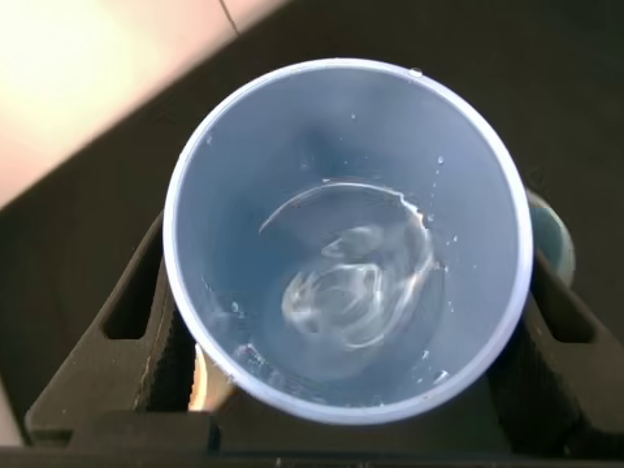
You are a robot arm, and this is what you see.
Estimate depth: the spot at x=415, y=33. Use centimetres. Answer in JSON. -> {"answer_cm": 39}
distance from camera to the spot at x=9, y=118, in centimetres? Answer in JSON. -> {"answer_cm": 38}
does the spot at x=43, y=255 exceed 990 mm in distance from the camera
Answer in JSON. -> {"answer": false}
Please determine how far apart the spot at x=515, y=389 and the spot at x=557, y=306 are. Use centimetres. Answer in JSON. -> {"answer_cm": 2}
